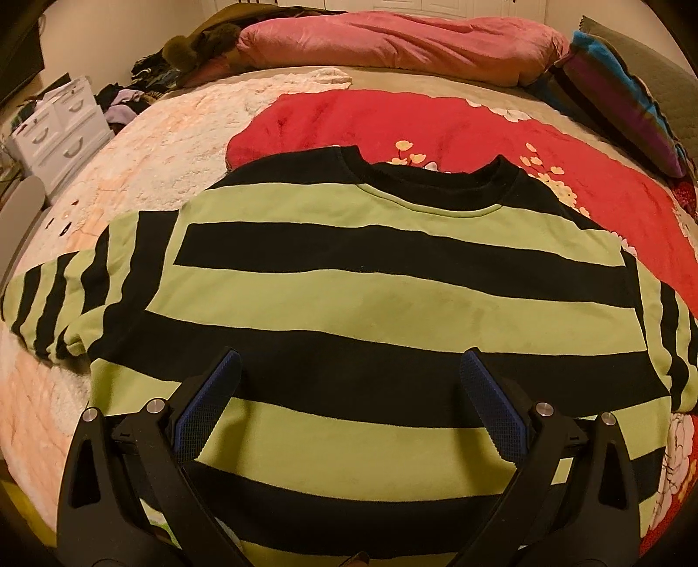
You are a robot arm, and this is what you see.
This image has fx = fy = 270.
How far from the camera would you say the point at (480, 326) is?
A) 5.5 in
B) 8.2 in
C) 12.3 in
A)
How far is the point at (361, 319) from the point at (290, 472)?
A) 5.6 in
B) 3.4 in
B)
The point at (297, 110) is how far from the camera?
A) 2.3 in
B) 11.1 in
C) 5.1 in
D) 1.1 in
B)
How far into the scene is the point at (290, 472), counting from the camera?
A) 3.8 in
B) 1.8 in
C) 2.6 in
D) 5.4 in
A)
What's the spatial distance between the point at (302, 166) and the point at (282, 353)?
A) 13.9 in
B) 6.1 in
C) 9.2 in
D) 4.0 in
B)
